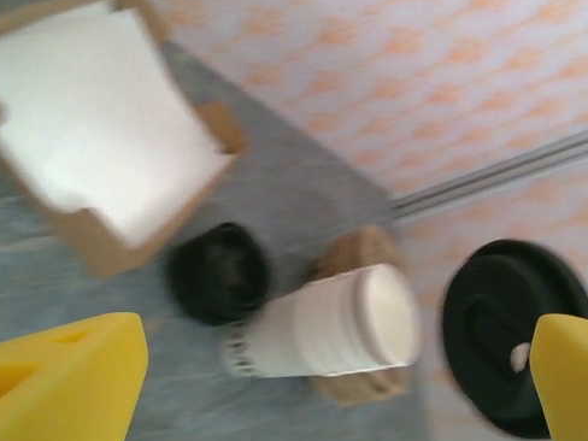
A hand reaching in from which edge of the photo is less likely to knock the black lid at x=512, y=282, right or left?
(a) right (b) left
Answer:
b
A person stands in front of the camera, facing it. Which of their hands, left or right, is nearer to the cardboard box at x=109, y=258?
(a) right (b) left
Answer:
a
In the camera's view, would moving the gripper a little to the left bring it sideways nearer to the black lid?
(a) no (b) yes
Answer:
a
